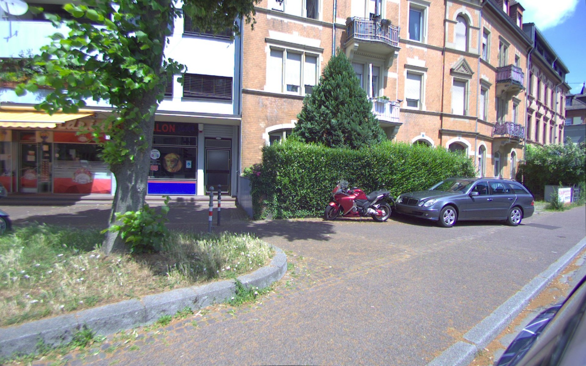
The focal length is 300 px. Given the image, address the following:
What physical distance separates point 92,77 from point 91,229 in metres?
2.67

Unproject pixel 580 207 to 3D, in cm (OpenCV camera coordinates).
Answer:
(1618, 149, 1680)

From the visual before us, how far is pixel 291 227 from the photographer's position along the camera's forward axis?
25.4ft

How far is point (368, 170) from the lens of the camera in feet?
32.5

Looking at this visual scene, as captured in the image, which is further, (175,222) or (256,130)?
(256,130)

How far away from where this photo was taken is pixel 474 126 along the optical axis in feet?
55.8

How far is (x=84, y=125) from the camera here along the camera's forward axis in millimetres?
3771

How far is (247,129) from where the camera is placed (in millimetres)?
12685

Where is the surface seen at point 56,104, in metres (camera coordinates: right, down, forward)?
(-2.62, -0.82, 3.43)

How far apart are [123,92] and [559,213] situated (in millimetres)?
17447

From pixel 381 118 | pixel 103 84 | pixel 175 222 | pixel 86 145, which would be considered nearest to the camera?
pixel 103 84

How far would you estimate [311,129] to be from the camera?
10647 millimetres

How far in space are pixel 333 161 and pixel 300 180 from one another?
1.20 metres

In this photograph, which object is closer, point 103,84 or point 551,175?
point 103,84

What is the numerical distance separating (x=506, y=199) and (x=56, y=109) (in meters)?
11.3

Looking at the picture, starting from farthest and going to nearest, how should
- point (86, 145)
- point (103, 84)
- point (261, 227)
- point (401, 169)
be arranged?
1. point (86, 145)
2. point (401, 169)
3. point (261, 227)
4. point (103, 84)

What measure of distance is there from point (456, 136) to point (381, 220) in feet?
33.4

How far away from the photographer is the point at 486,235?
7658 mm

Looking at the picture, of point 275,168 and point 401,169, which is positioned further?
point 401,169

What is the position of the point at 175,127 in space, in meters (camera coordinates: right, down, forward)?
(-4.88, -2.14, 13.06)

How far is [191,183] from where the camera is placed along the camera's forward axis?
43.9 ft

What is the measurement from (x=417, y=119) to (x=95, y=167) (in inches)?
602

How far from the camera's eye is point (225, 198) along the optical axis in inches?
514
